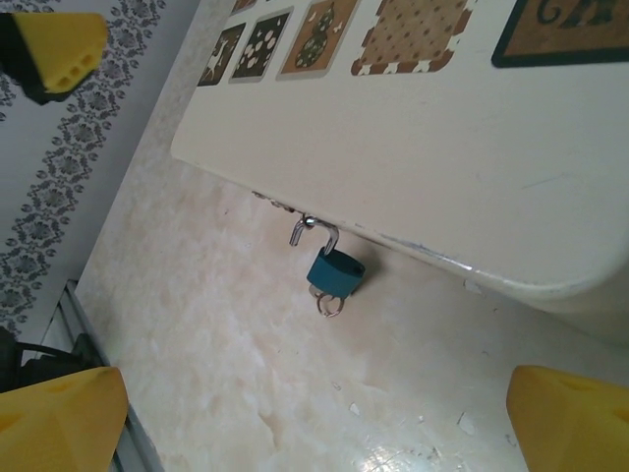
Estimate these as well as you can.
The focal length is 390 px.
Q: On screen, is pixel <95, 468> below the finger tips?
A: yes
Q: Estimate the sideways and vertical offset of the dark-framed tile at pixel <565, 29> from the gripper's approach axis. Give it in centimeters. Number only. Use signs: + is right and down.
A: (5.2, -7.7)
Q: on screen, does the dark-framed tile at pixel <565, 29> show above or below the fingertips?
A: above
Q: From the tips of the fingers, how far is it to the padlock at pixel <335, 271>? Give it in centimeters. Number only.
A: 9.7
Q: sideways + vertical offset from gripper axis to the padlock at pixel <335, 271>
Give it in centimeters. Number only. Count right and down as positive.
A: (1.0, 2.3)
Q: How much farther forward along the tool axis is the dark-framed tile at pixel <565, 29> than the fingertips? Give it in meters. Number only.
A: 0.022
